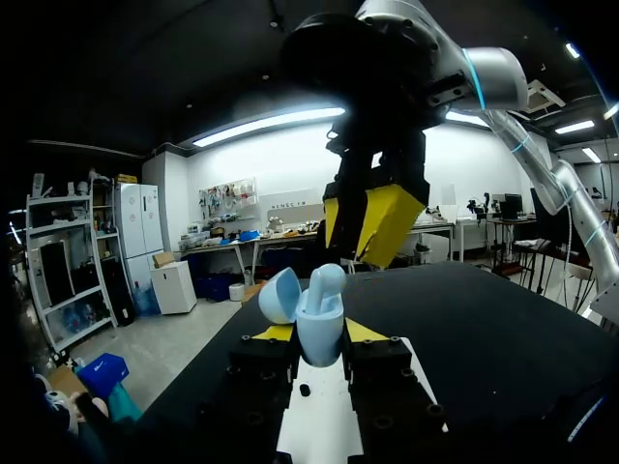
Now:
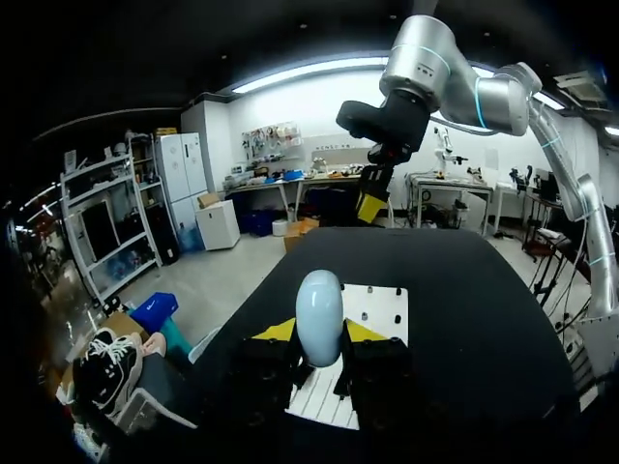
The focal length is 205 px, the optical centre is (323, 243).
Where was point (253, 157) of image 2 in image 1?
[210, 216]
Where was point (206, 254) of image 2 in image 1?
[162, 318]
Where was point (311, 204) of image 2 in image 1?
[268, 266]
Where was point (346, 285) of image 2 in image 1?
hidden
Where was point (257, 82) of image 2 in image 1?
[218, 135]
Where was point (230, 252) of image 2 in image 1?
[187, 317]
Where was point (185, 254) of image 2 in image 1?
[140, 317]
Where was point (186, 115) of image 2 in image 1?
[147, 165]
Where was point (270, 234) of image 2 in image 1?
[227, 299]
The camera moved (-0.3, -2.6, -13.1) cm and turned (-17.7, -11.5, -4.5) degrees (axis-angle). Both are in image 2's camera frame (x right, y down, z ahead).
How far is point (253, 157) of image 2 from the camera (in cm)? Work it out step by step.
Match in image 1: (210, 216)
Lens distortion: too large to triangulate
Depth by eye ~ 331.5 cm
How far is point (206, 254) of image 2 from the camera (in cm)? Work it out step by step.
Match in image 1: (162, 318)
Lens distortion: too large to triangulate
Depth by eye ~ 253.8 cm
